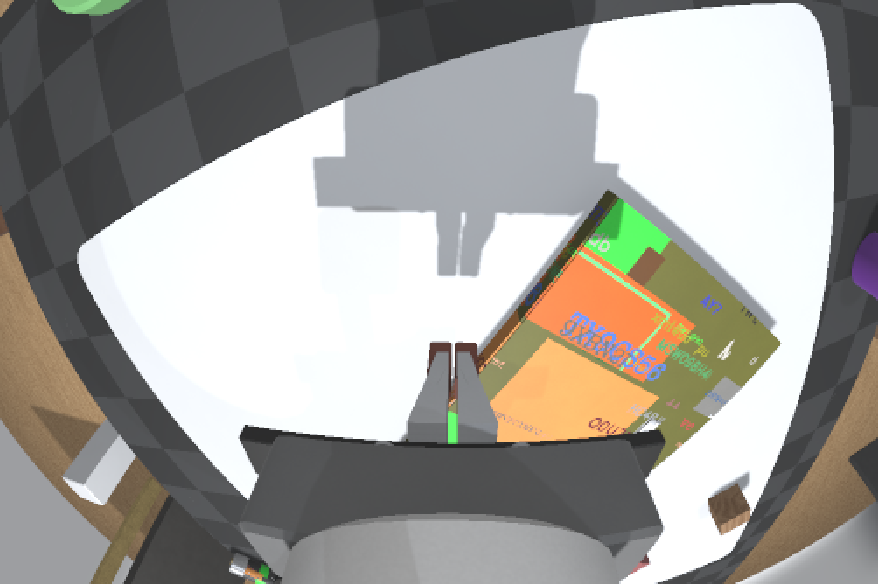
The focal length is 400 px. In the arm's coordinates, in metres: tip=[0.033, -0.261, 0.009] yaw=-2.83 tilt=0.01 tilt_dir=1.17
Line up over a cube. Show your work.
Cube: pixel (730, 509)
Spot straight below the gripper: (454, 307)
Error right in the picture ≈ 0.238 m
Error up in the picture ≈ -0.198 m
Picture right, in the arm's axes = (cos(yaw), sin(yaw)) = (cos(-2.83), sin(-2.83)) = (-0.952, -0.307)
Picture up, in the arm's axes = (-sin(yaw), cos(yaw)) = (0.307, -0.952)
Move = error right * picture right + error up * picture up = 0.238 * (-0.952, -0.307) + (-0.198) * (0.307, -0.952) = (-0.287, 0.115) m
New position = tip + move = (0.033, -0.261) + (-0.287, 0.115) = (-0.254, -0.146) m
Length of the move = sqrt((-0.287)^2 + 0.115^2) = 0.309 m
Lined up before the move (within 0.02 m)? 0.309 >= 0.02, so no
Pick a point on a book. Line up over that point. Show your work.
Book: pixel (620, 341)
Spot straight below the gripper: (454, 307)
Error right in the picture ≈ 0.077 m
Error up in the picture ≈ -0.012 m
Picture right, in the arm's axes = (cos(yaw), sin(yaw)) = (cos(-2.83), sin(-2.83)) = (-0.952, -0.307)
Picture up, in the arm's axes = (-sin(yaw), cos(yaw)) = (0.307, -0.952)
Move = error right * picture right + error up * picture up = 0.077 * (-0.952, -0.307) + (-0.012) * (0.307, -0.952) = (-0.077, -0.012) m
New position = tip + move = (0.033, -0.261) + (-0.077, -0.012) = (-0.044, -0.273) m
Length of the move = sqrt((-0.077)^2 + (-0.012)^2) = 0.078 m
Lined up before the move (within 0.02 m)? 0.078 >= 0.02, so no
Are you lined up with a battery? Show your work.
Battery: pixel (252, 570)
Spot straight below the gripper: (454, 307)
Error right in the picture ≈ -0.217 m
Error up in the picture ≈ -0.342 m
Picture right, in the arm's axes = (cos(yaw), sin(yaw)) = (cos(-2.83), sin(-2.83)) = (-0.952, -0.307)
Picture up, in the arm's axes = (-sin(yaw), cos(yaw)) = (0.307, -0.952)
Move = error right * picture right + error up * picture up = -0.217 * (-0.952, -0.307) + (-0.342) * (0.307, -0.952) = (0.102, 0.392) m
New position = tip + move = (0.033, -0.261) + (0.102, 0.392) = (0.135, 0.131) m
Length of the move = sqrt(0.102^2 + 0.392^2) = 0.405 m
Lined up (within 0.02 m)? 0.405 >= 0.02, so no
